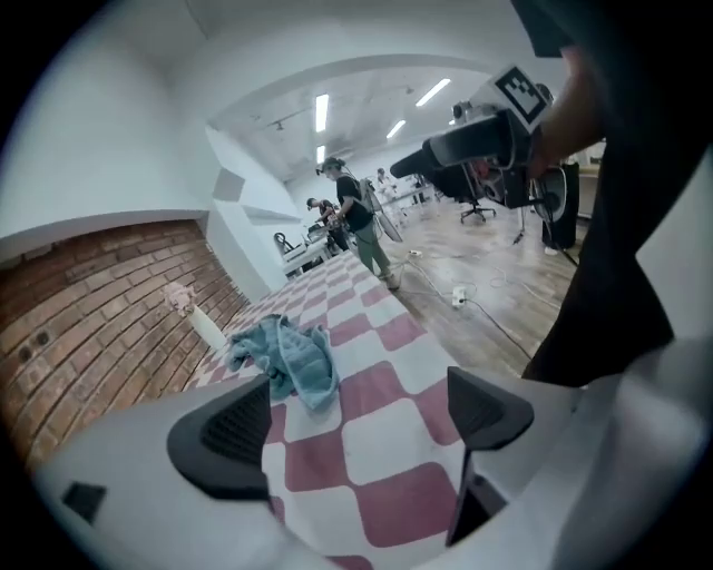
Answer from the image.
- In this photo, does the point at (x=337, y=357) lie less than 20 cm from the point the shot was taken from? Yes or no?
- no
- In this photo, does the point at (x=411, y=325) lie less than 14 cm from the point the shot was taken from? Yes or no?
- no
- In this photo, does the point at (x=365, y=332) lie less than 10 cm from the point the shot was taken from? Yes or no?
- no
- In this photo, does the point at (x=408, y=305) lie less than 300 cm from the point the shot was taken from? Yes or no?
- yes
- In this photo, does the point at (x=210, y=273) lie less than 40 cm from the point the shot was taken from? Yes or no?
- no
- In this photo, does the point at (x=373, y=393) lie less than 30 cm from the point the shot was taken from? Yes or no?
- yes
